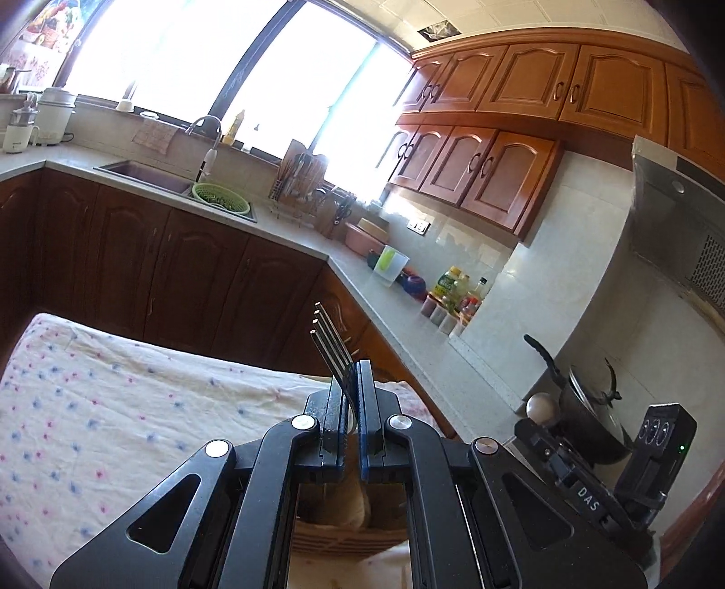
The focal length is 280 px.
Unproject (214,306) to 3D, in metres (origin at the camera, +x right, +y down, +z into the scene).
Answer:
(-0.603, 0.040, 1.154)

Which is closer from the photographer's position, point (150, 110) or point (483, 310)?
point (483, 310)

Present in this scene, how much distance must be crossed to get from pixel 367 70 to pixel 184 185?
4.646ft

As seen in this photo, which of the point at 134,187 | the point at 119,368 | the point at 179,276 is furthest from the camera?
the point at 179,276

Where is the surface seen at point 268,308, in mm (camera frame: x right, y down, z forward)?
(-371, 50, 1265)

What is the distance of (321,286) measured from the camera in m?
1.213

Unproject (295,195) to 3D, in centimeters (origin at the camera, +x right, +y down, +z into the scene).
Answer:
(-28.1, -53.5, 138.4)

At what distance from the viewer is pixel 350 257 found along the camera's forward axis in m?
1.407

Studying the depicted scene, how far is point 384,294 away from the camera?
1114mm

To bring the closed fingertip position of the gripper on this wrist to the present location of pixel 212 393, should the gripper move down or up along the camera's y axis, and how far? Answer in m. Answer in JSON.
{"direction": "down", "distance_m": 0.102}

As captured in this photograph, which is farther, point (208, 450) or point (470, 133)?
point (470, 133)

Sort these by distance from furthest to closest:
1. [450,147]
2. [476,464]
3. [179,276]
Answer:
[450,147] → [179,276] → [476,464]

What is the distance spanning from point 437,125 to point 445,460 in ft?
5.244

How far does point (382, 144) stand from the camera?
164.9 centimetres

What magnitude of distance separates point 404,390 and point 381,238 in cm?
119.4

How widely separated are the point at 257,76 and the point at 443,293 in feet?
5.475

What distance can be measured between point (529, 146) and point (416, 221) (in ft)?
3.043

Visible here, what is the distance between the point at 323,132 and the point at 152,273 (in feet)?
4.386

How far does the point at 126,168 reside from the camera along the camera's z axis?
95.7 cm

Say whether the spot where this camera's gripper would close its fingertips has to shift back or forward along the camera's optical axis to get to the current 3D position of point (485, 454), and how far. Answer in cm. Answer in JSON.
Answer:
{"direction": "back", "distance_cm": 6.8}

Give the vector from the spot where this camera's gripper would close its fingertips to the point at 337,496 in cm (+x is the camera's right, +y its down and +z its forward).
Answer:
(-1.0, 14.6, 7.6)

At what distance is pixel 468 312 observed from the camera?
105.6cm

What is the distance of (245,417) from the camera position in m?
0.351

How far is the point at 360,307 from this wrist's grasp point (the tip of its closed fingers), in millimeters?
817

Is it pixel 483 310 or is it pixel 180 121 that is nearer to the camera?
pixel 483 310

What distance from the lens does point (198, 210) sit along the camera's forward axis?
3.036 ft

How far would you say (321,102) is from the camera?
149.1 centimetres
